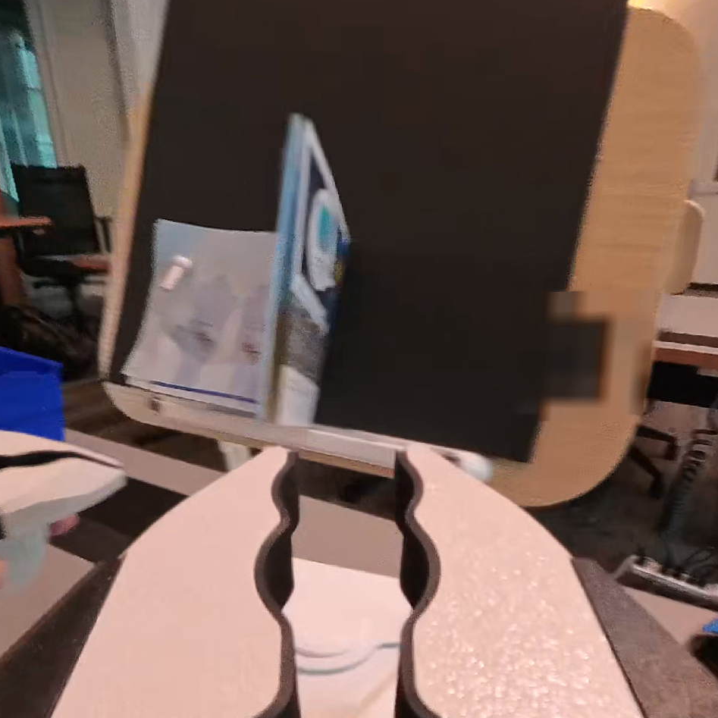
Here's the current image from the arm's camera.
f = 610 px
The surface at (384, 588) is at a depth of 45.8 centimeters.
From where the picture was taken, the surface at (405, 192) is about 35.4 centimeters away.
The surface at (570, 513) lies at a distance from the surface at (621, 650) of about 212.1 centimeters.
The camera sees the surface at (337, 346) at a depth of 35.0 centimeters.
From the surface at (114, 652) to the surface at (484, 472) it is 24.9 centimeters.
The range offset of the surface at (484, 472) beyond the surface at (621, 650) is 22.8 centimeters.
